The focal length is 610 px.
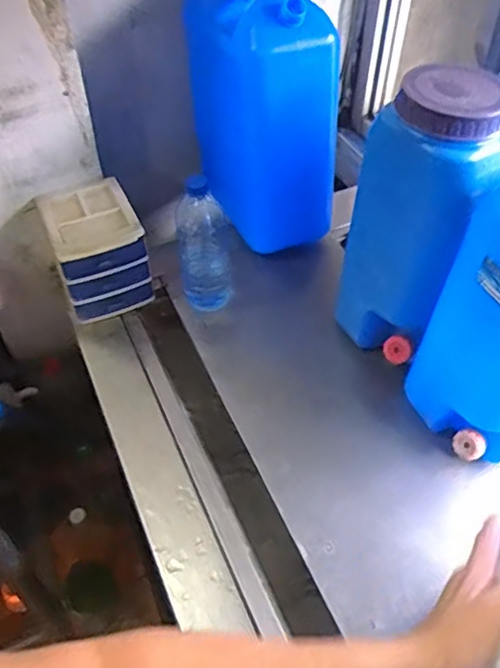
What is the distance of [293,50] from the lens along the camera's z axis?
0.87m

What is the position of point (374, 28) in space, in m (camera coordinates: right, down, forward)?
(0.260, -0.637, 1.222)

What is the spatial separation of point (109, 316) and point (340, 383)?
1.331 feet

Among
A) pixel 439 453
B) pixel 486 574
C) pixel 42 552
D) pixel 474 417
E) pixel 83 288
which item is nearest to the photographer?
pixel 486 574

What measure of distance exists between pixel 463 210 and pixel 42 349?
875mm

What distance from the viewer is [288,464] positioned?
0.86 meters

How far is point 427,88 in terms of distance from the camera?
2.143ft

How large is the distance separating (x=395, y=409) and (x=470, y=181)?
37.1 centimetres

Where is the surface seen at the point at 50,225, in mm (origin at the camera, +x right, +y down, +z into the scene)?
(-323, -175, 965)

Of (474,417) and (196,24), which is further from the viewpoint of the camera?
(196,24)

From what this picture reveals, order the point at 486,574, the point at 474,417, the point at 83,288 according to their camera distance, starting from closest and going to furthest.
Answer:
1. the point at 486,574
2. the point at 474,417
3. the point at 83,288

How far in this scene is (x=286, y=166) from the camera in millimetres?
1008

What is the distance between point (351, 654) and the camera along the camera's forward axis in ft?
1.32

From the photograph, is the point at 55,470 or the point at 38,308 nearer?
the point at 38,308

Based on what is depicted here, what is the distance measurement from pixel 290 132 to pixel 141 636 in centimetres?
78.6

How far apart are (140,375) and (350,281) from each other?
361 millimetres

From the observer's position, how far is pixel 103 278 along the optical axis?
3.171 ft

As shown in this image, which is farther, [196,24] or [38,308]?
[38,308]

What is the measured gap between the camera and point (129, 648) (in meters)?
0.38

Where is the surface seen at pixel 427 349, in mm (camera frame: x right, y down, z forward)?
(239, 19, 819)

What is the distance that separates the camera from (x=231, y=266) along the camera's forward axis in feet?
3.40

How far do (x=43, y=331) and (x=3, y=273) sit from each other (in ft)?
0.54

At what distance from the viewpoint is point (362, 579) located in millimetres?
763
